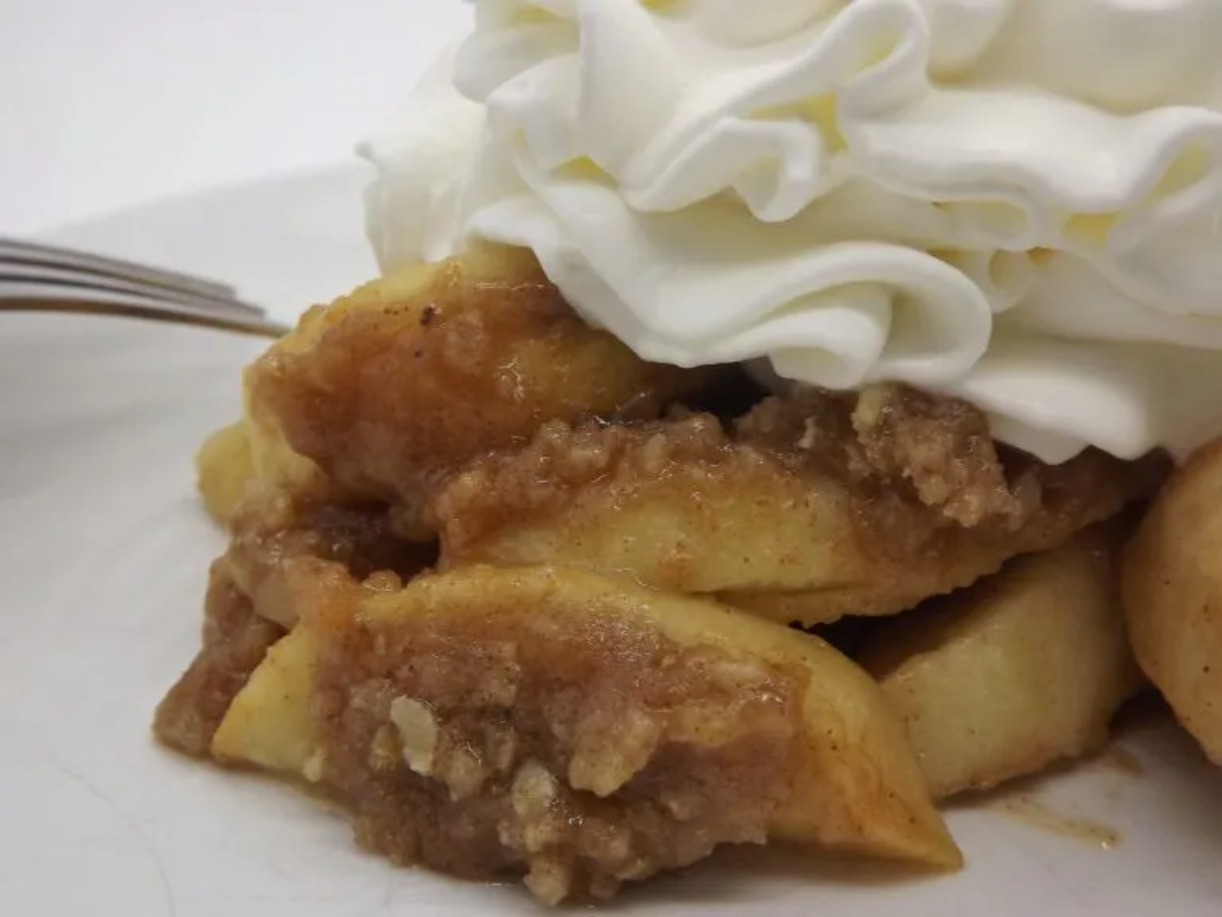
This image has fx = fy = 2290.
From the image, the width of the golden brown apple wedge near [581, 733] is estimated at 3.0 centimeters.
